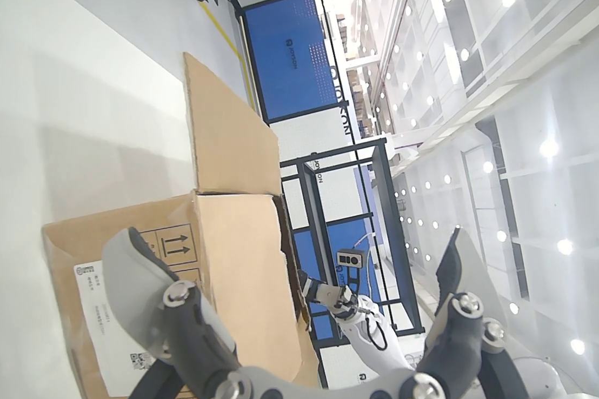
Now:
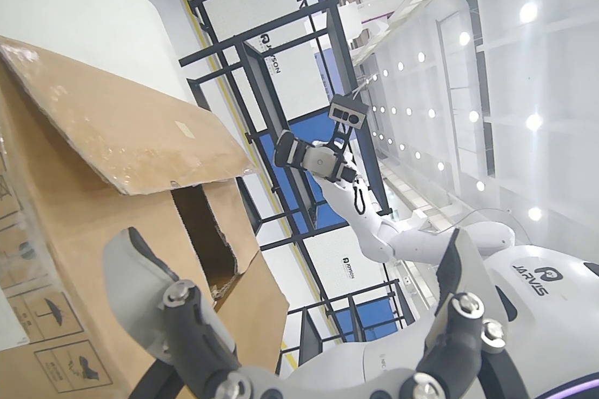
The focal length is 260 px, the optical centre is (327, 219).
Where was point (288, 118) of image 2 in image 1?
[327, 220]
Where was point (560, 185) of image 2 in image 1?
out of view
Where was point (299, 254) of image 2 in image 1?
[312, 361]
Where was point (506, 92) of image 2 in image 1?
[533, 216]
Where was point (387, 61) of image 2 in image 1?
[415, 180]
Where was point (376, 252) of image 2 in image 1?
hidden
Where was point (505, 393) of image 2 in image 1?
on the gripper
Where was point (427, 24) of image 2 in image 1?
[453, 153]
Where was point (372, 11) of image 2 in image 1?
[404, 140]
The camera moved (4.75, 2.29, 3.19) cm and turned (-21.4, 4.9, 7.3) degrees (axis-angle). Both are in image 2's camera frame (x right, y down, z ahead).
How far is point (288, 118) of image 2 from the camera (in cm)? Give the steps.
Same point in image 1: (327, 220)
Lens distortion: small
With the camera's turn undone = (327, 220) rotated by (21.4, -4.9, -7.3) degrees = (297, 120)
Parallax in x = 297 − 288 = 9 px, too small to triangulate
Depth ≈ 298.1 cm
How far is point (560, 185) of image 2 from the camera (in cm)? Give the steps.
Same point in image 1: out of view, so can't triangulate
Depth ≈ 401.1 cm
